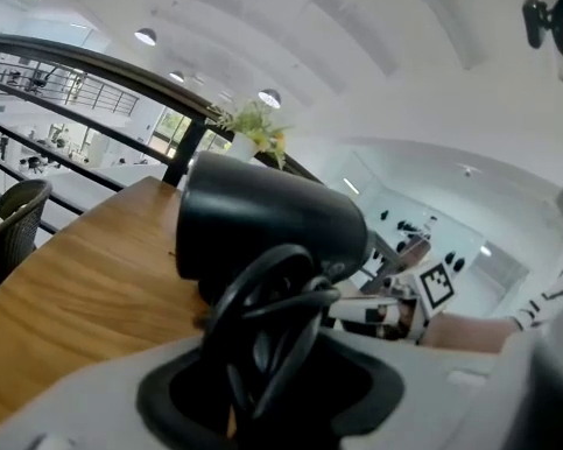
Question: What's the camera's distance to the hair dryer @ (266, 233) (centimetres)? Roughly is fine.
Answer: 10 centimetres

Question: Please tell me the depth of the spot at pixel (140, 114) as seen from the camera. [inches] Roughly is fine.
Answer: 151 inches

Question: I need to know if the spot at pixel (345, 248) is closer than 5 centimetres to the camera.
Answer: No

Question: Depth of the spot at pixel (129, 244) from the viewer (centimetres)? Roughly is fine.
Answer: 21 centimetres

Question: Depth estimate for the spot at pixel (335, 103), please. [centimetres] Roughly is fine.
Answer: 343 centimetres

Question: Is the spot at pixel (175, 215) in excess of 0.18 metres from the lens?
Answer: Yes

